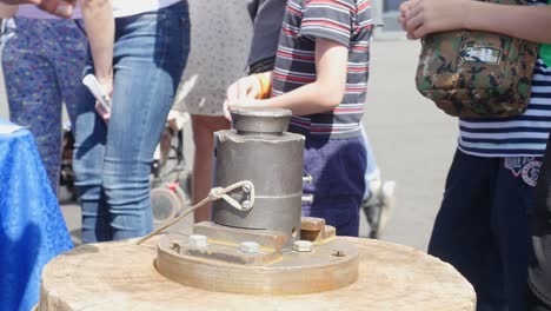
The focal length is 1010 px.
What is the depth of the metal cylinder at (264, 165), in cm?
165.1
